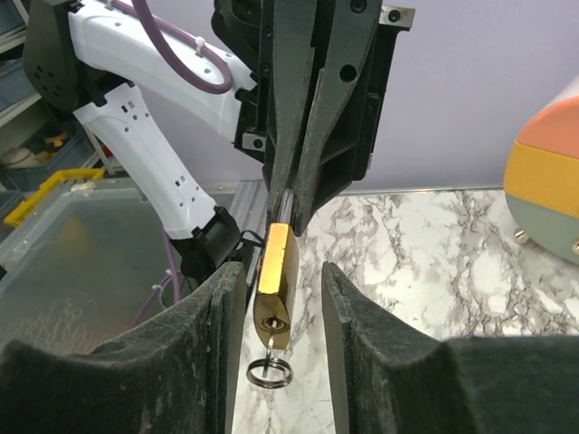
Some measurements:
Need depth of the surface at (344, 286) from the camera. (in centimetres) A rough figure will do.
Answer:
11 centimetres
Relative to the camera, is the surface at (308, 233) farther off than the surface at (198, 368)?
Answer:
yes
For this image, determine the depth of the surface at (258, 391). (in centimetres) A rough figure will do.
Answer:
49 centimetres
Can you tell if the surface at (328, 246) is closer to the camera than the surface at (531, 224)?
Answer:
no
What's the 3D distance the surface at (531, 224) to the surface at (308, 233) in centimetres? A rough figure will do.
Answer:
34 centimetres
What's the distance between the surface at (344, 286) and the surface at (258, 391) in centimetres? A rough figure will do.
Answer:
43 centimetres
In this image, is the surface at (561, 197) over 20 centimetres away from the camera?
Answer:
yes
